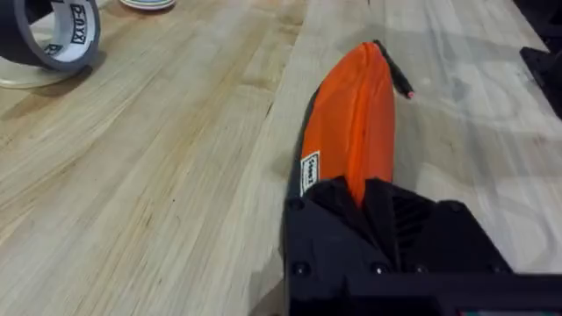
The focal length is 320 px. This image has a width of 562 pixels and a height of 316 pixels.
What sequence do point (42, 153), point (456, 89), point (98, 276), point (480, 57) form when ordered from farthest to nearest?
point (480, 57) > point (456, 89) > point (42, 153) > point (98, 276)

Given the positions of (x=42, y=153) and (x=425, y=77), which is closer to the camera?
(x=42, y=153)

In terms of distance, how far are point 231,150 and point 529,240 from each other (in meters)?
0.29

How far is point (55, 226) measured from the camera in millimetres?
233

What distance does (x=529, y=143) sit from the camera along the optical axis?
391mm

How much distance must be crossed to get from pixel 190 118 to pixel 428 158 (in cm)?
25.6

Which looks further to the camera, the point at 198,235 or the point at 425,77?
the point at 425,77

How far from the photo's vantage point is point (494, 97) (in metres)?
0.45

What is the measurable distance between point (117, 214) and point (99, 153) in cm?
6.9

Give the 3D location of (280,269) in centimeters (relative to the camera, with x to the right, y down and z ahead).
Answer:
(0.2, 8.1, 23.9)

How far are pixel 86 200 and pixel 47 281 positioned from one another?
63mm

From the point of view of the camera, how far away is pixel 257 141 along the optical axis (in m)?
0.32

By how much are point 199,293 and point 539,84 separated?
0.58 meters

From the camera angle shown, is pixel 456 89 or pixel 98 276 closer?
pixel 98 276

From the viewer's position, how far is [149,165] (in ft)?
0.92

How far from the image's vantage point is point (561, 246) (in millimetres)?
294

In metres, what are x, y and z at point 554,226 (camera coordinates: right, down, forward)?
(0.266, 0.063, 0.308)

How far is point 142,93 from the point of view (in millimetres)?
343

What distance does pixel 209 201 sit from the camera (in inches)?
10.52

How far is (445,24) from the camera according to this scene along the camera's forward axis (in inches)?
23.55

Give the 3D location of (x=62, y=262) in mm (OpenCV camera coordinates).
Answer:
(-147, 69, 217)

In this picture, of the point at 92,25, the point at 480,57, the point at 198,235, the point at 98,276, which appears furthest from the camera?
the point at 480,57
